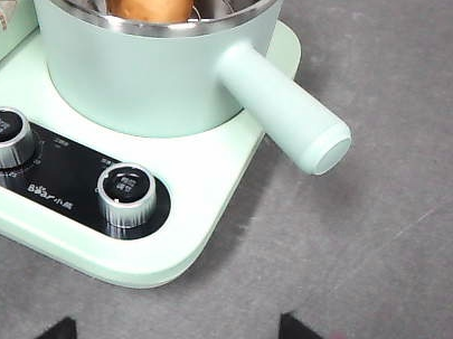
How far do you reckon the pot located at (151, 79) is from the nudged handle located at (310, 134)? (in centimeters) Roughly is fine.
10 cm
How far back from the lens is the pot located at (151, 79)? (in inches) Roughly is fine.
11 in
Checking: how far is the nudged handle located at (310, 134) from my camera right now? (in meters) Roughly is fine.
0.25 m
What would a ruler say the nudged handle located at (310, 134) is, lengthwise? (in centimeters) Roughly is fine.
9 cm
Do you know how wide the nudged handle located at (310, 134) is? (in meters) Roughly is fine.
0.03 m
